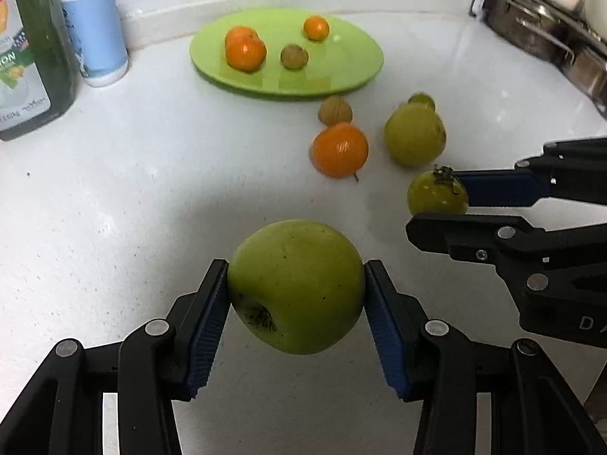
Q1. Would the NumPy slice img[:, img.shape[1] // 2:] include the yellow-green apple seen at (414,135)?
A1. yes

Q2. If they were exactly equal in size, which would fill less of the frame: the large green apple seen at (298,285) or the yellow-green apple seen at (414,135)?
A2. the yellow-green apple

Q3. If the picture were rotated 90 degrees to the left, would the large green apple seen at (298,285) sit above or below the white pump bottle seen at (93,8)?
A3. above

Q4. In this photo, which way should my eyes move to go from the yellow-green apple seen at (414,135) to the white pump bottle seen at (93,8), right or left?
A4. left

